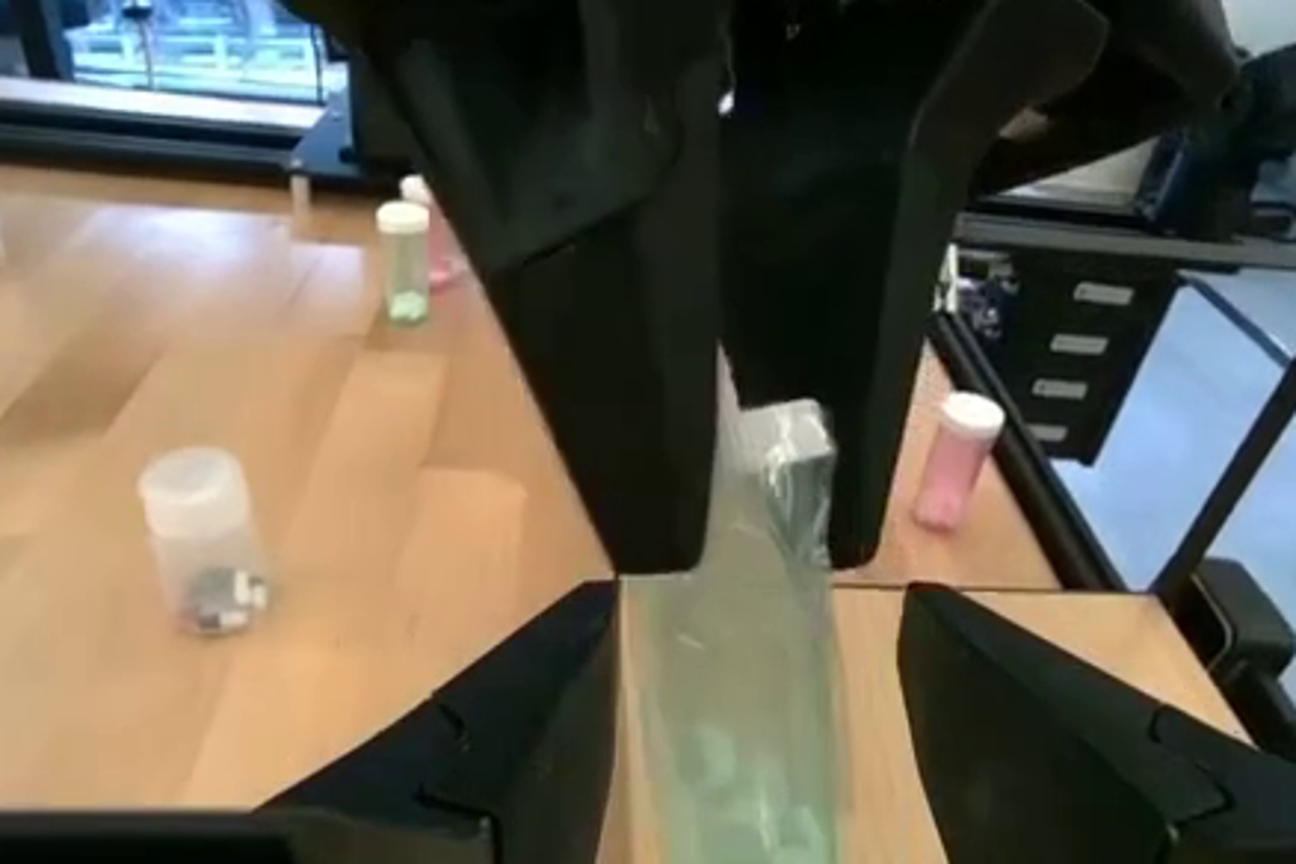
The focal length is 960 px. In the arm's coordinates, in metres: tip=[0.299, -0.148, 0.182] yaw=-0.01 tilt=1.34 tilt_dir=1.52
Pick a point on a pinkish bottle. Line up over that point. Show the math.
Pinkish bottle: pixel (972, 415)
Going straight down, the gripper lands at: (763, 638)
Offset right in the image ~ 0.137 m
Offset up in the image ~ 0.276 m
Image right, in the arm's axes = (cos(yaw), sin(yaw)) = (cos(-0.01), sin(-0.01)) = (1.000, -0.010)
Image up, in the arm's axes = (-sin(yaw), cos(yaw)) = (0.010, 1.000)
Move = offset right * image right + offset up * image up = 0.137 * (1.000, -0.010) + 0.276 * (0.010, 1.000) = (0.140, 0.275) m
Target = tip + move = (0.299, -0.148) + (0.140, 0.275) = (0.439, 0.127) m
Distance to move = sqrt(0.140**2 + 0.275**2) = 0.309 m
Lined up before moving (within 0.02 m)? 0.309 >= 0.02, so no
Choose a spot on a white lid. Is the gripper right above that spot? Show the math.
White lid: pixel (196, 495)
Going straight down, the gripper lands at: (763, 638)
Offset right in the image ~ -0.148 m
Offset up in the image ~ 0.177 m
Image right, in the arm's axes = (cos(yaw), sin(yaw)) = (cos(-0.01), sin(-0.01)) = (1.000, -0.010)
Image up, in the arm's axes = (-sin(yaw), cos(yaw)) = (0.010, 1.000)
Move = offset right * image right + offset up * image up = -0.148 * (1.000, -0.010) + 0.177 * (0.010, 1.000) = (-0.146, 0.178) m
Target = tip + move = (0.299, -0.148) + (-0.146, 0.178) = (0.153, 0.030) m
Distance to move = sqrt((-0.146)**2 + 0.178**2) = 0.230 m
Lined up (within 0.02 m)? 0.230 >= 0.02, so no
